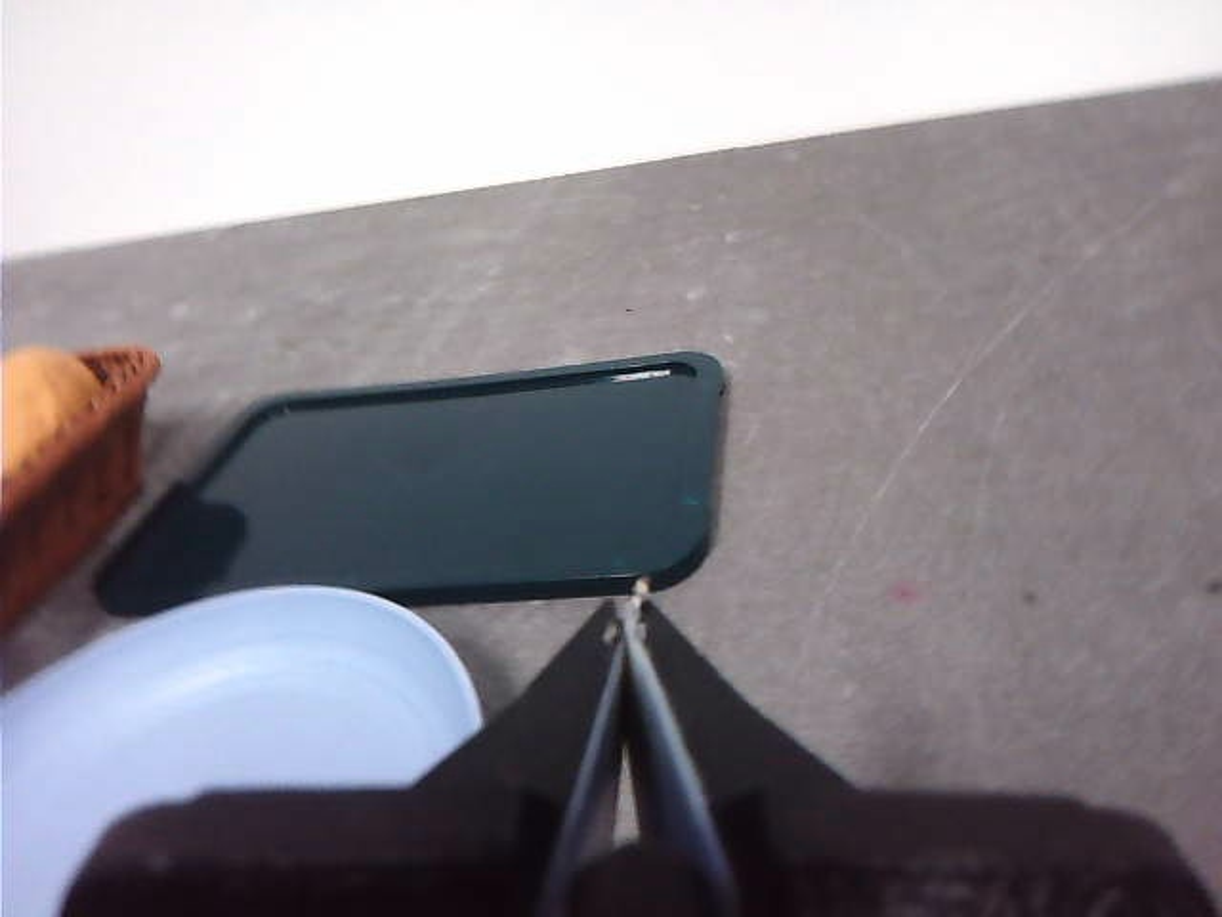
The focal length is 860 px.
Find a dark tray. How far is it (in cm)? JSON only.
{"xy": [459, 482], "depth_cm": 37.8}
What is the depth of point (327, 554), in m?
0.356
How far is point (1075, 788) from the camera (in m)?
0.219
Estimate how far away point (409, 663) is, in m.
0.285
